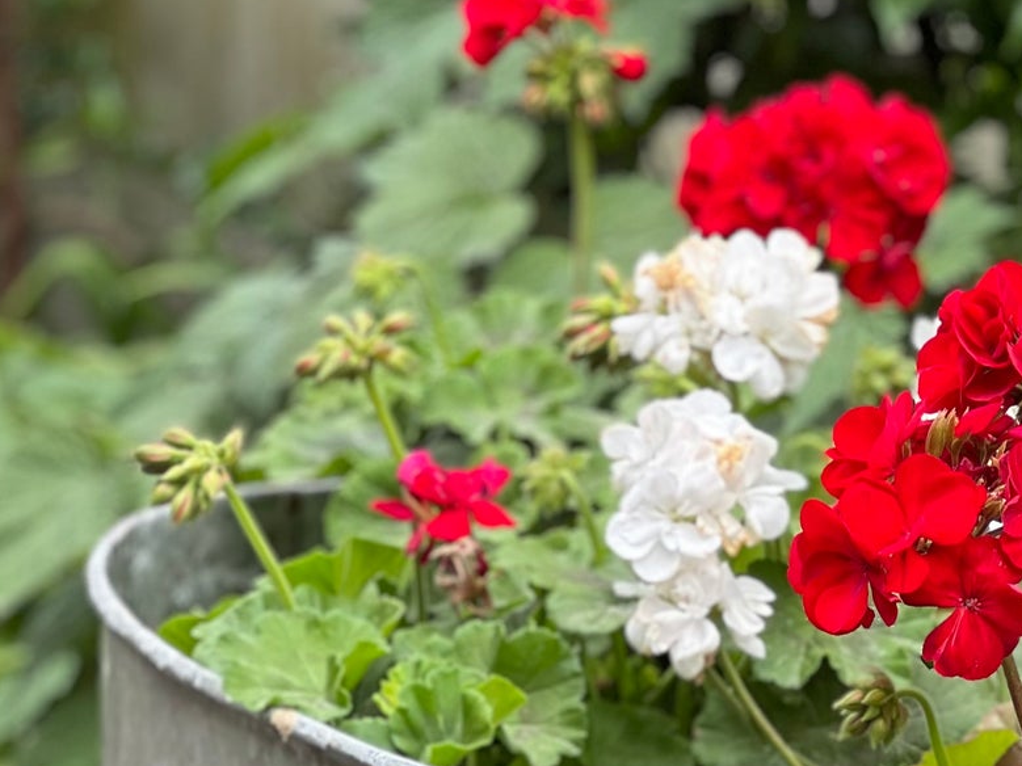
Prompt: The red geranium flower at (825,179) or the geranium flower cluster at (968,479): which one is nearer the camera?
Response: the geranium flower cluster

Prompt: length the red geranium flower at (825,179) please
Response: roughly 8.2 centimetres

